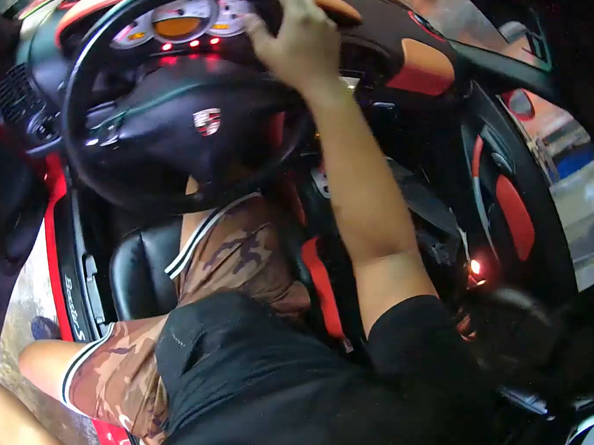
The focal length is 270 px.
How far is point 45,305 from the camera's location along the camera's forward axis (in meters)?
0.97

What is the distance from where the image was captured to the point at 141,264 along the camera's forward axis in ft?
1.71

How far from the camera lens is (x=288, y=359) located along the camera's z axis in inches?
12.29

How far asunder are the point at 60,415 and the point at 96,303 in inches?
27.35

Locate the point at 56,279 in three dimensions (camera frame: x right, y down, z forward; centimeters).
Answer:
(-69.8, 15.6, 53.1)

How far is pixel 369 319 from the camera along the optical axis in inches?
11.88

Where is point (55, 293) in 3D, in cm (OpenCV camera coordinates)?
(-70.3, 19.8, 52.4)

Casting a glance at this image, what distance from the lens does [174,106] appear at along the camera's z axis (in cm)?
28.8

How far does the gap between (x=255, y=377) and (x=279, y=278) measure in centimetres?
26.7

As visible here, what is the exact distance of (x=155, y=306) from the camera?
1.702 feet

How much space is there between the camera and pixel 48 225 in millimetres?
583

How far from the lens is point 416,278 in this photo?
286 mm

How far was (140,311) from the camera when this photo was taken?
1.619 feet

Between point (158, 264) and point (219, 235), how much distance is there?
0.19 meters

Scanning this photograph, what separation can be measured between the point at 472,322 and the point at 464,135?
0.71m

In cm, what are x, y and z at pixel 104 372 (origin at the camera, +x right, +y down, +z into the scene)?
(-34.0, 26.8, 33.0)
